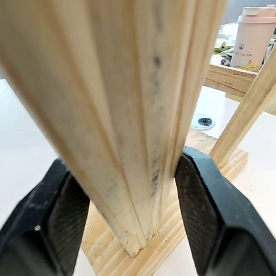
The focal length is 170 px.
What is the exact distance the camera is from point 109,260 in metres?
0.143

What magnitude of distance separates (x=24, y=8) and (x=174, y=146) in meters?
0.059

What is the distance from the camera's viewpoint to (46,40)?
3.4cm

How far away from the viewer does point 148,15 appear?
0.122ft

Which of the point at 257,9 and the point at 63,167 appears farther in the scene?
the point at 257,9

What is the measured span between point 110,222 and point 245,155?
0.701ft

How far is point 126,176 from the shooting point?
63 mm

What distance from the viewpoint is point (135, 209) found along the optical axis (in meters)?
0.082

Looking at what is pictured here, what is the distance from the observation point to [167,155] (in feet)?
0.229

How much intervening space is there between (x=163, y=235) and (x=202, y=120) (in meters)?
0.246

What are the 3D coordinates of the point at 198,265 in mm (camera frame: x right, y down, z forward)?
(24, 51, 69)

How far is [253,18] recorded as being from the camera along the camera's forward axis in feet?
1.355

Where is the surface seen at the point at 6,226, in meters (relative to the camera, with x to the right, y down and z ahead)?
(-0.041, 0.028, 0.051)

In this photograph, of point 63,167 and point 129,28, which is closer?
point 129,28

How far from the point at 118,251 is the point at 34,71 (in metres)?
0.158

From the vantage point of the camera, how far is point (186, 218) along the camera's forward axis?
0.079 meters

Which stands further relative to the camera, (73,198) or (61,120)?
(73,198)
